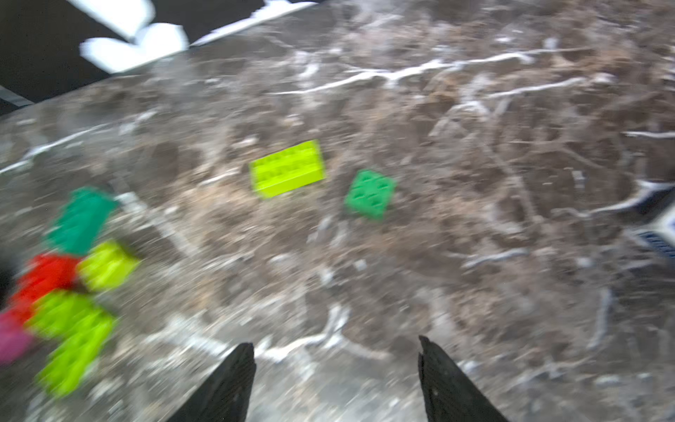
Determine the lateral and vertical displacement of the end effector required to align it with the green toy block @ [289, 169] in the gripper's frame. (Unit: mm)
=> 45 mm to the left, 25 mm up
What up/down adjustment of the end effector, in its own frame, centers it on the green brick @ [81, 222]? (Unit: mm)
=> 27 mm down
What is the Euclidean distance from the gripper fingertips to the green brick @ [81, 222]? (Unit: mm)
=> 313 mm
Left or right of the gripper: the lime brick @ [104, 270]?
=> Left
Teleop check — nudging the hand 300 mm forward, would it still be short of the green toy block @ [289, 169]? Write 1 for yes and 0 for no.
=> 0
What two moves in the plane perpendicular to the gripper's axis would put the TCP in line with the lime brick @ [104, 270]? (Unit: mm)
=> 222 mm to the left, 55 mm down
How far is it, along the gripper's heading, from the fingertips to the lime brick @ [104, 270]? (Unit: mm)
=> 116 mm
